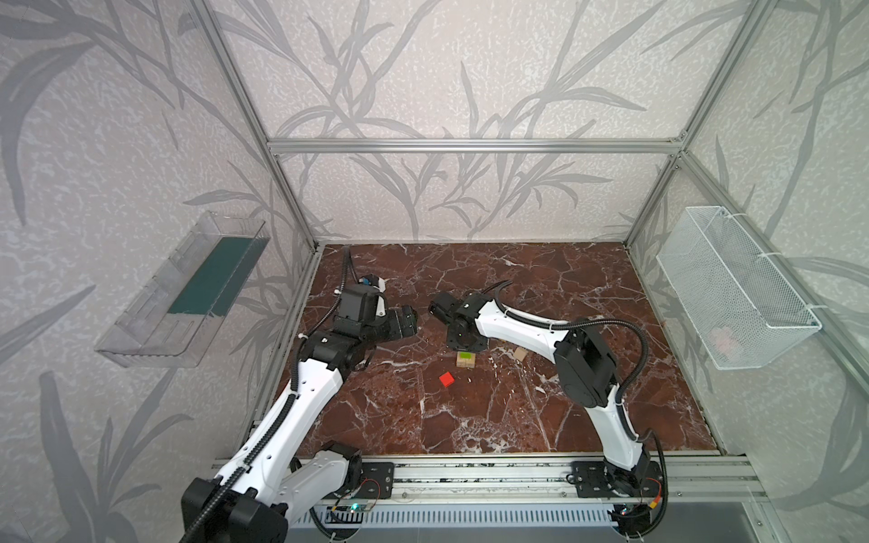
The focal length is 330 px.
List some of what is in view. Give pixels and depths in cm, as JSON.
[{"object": "red cube", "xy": [446, 378], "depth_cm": 90.4}, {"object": "grooved natural wood block", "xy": [463, 359], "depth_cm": 91.3}, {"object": "aluminium frame crossbar", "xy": [274, 146], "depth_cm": 95.6}, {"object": "aluminium base rail", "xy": [490, 478], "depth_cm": 76.6}]
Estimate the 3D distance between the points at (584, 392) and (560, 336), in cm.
9.6
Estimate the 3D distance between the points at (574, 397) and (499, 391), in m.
0.35
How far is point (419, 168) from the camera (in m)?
1.05
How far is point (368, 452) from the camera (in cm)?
79.7
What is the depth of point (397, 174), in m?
1.07
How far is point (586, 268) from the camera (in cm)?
117.8
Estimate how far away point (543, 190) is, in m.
1.12
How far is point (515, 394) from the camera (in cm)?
88.3
